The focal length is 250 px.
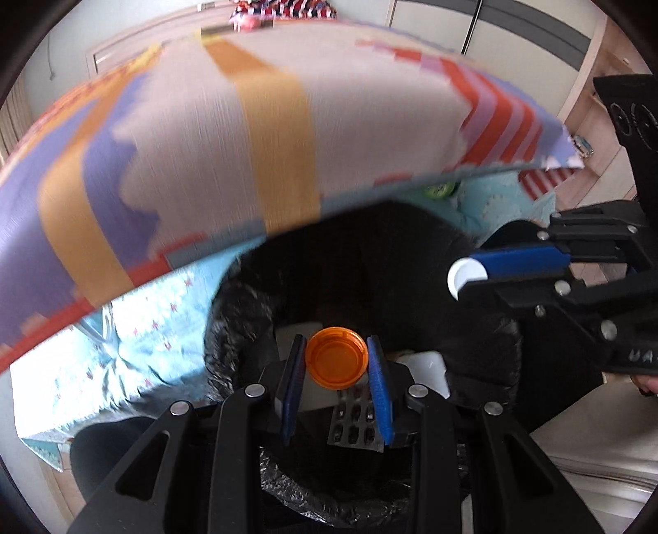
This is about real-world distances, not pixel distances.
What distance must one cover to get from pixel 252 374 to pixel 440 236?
0.18m

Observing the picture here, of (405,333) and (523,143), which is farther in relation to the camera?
(405,333)

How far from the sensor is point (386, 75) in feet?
0.31

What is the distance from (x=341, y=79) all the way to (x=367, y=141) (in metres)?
0.03

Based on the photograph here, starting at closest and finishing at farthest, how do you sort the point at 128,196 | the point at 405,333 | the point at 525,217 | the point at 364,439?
the point at 128,196 → the point at 364,439 → the point at 405,333 → the point at 525,217

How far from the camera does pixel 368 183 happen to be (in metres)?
0.11

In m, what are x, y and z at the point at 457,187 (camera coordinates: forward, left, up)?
(0.436, -0.243, 0.187)

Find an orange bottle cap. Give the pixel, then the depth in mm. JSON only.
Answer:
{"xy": [337, 358], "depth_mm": 117}

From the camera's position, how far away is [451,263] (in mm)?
211

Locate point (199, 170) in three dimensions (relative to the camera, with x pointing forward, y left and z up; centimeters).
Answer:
(7.1, 4.7, 3.8)

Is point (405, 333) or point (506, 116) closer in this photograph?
point (506, 116)

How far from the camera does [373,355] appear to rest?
103 millimetres

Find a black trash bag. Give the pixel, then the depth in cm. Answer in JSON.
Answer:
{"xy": [230, 341], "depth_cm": 12.5}

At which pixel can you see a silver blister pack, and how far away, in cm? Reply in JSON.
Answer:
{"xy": [353, 423], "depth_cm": 24.2}

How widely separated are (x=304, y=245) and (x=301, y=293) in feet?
0.31

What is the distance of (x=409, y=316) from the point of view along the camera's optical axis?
0.897 feet

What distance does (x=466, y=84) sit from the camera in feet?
0.40

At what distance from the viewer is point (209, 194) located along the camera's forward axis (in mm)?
79

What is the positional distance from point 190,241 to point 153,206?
21 millimetres

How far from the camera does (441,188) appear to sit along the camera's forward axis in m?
0.42
